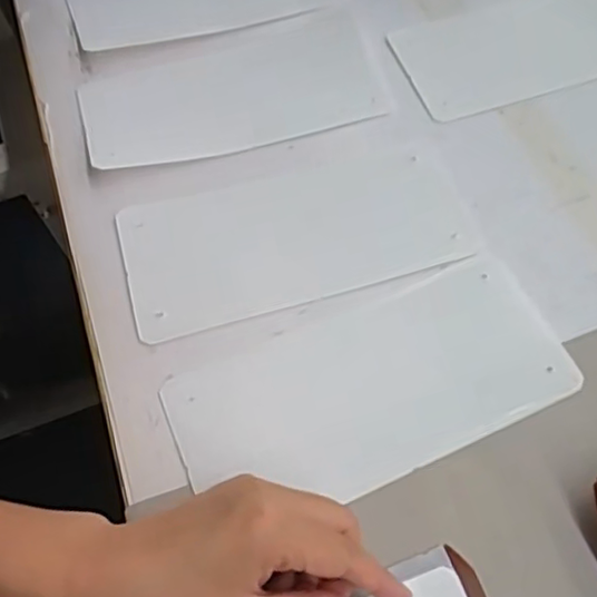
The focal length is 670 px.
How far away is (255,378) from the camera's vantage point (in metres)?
0.409

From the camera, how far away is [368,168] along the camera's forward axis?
1.606 feet

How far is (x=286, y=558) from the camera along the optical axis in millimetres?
301

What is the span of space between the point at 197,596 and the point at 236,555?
0.080ft

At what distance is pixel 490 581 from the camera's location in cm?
38.5

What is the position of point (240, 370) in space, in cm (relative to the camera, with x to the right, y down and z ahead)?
(-3.5, 4.4, 41.2)

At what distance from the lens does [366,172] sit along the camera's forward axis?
0.488 m

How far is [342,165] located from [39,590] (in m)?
0.330

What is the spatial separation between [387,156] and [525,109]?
0.121 m

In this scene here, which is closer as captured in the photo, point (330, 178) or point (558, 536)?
point (558, 536)

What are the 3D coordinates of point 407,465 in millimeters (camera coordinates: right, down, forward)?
(62, 94, 375)

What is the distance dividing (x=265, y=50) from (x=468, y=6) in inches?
7.16

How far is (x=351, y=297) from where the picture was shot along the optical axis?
1.435 feet

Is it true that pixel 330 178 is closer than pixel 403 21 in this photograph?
Yes

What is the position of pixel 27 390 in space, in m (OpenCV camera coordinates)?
(-0.400, 0.136, 1.026)

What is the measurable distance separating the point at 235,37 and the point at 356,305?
280mm

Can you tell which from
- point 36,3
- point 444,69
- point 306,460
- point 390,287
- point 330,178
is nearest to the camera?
point 306,460

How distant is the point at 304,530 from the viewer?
309mm

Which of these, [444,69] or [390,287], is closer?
[390,287]

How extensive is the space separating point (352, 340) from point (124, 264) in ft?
0.533

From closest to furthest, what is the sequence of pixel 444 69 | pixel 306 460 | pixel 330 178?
pixel 306 460
pixel 330 178
pixel 444 69

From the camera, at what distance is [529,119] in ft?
1.669

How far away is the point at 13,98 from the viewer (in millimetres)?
818
